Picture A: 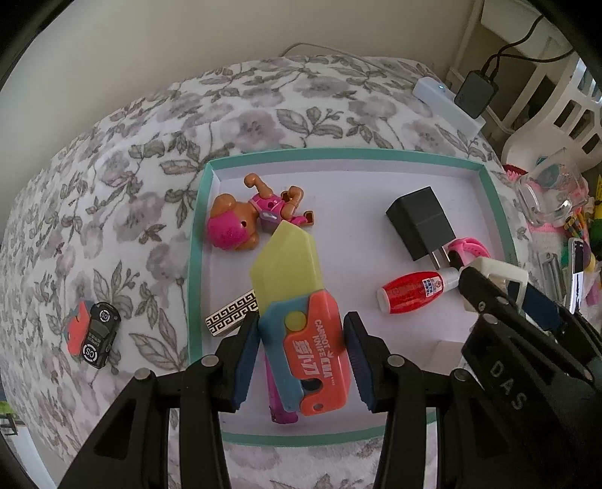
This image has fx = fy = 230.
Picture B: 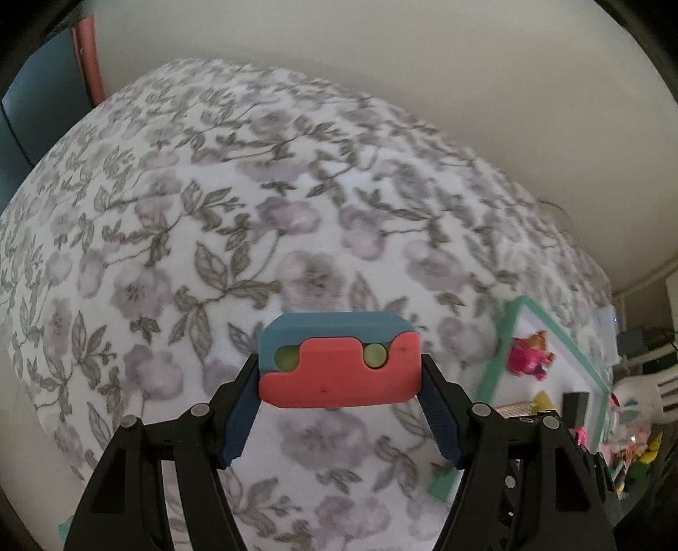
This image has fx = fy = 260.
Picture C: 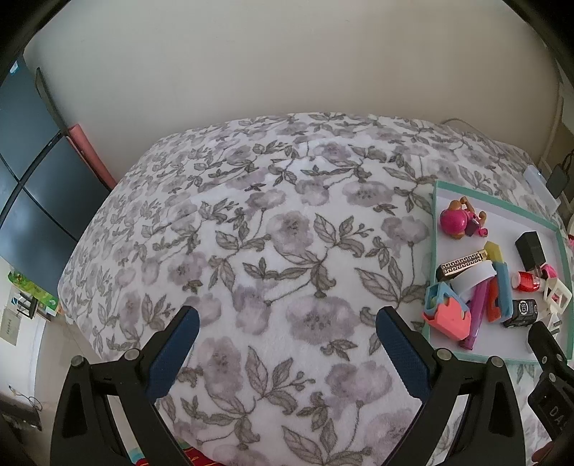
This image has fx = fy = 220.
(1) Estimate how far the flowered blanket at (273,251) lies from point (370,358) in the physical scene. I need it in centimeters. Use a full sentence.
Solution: The direct distance between point (370,358) and the flowered blanket at (273,251) works out to 17.8 cm.
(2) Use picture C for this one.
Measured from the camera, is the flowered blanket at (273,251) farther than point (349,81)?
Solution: no
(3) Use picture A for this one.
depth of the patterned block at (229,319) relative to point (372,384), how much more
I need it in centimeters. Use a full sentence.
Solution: Along the optical axis, the patterned block at (229,319) is offset behind point (372,384) by 8.9 cm.
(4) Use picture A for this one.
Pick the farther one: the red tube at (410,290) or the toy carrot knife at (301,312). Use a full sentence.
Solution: Between the red tube at (410,290) and the toy carrot knife at (301,312), the more distant from the lens is the red tube.
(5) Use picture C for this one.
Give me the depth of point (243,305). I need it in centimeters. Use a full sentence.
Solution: The camera's distance to point (243,305) comes out to 25.7 cm.
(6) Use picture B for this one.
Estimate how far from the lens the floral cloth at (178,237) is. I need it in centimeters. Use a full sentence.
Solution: The floral cloth at (178,237) sits 21.7 cm from the camera.
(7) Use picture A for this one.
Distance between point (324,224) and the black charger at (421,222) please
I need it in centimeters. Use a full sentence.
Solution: The vector from point (324,224) to the black charger at (421,222) has a length of 8.1 cm.
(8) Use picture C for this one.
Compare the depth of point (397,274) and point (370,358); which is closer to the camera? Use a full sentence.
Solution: Of point (397,274) and point (370,358), the shallower in depth is point (370,358).
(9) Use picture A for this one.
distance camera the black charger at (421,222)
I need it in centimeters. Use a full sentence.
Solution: The black charger at (421,222) appears at a camera distance of 16.3 cm.
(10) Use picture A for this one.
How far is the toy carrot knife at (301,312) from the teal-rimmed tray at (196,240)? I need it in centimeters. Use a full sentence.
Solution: As the crow flies, the toy carrot knife at (301,312) to the teal-rimmed tray at (196,240) is 11.2 cm.
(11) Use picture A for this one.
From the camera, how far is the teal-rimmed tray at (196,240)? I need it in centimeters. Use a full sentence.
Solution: The teal-rimmed tray at (196,240) is at a depth of 17.0 cm.
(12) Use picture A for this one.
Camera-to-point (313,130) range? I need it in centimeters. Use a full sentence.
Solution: Point (313,130) sits 22.9 cm from the camera.
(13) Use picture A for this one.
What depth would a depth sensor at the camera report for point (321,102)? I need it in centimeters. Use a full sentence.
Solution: Point (321,102) lies at roughly 24.3 cm from the camera.
